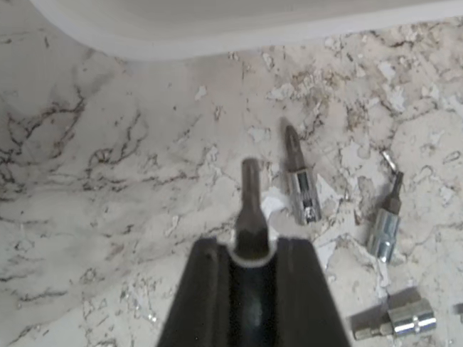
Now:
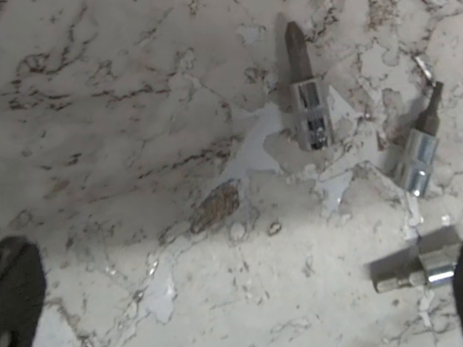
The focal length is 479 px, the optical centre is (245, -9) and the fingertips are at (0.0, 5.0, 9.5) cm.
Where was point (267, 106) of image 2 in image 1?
[271, 189]
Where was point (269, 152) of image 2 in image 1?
[272, 225]
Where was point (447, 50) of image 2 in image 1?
[407, 147]
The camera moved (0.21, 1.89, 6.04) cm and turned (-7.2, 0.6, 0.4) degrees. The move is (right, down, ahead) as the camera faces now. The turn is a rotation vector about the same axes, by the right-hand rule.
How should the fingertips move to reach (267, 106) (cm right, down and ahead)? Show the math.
In image 1: (271, 189)
Lens distortion: small, but non-square pixels can throw off triangulation
Depth by eye ≈ 15.4 cm
Right of the camera ≈ 0.7 cm
Down from the camera ≈ 3.5 cm
From the fingertips = (right, down, depth) - fingertips = (0.7, 3.5, 15.4) - (0.0, 5.0, 9.5) = (0.7, -1.5, 5.9) cm
Is that point where the fingertips would close? no
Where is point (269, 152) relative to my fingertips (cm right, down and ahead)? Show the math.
In image 1: (272, 225)
Lens distortion: small
Corrected for the turn = (272, 225) rotated by (7.2, -0.6, -0.4) degrees = (267, 154)
Parallax in x = 267 - 269 = -2 px, too small to triangulate
Depth by eye ≈ 15.3 cm
Right of the camera ≈ 0.8 cm
Down from the camera ≈ 4.8 cm
From the fingertips = (right, down, depth) - fingertips = (0.8, 4.8, 15.3) - (0.0, 5.0, 9.5) = (0.8, -0.2, 5.8) cm
Is that point where the fingertips would close? no
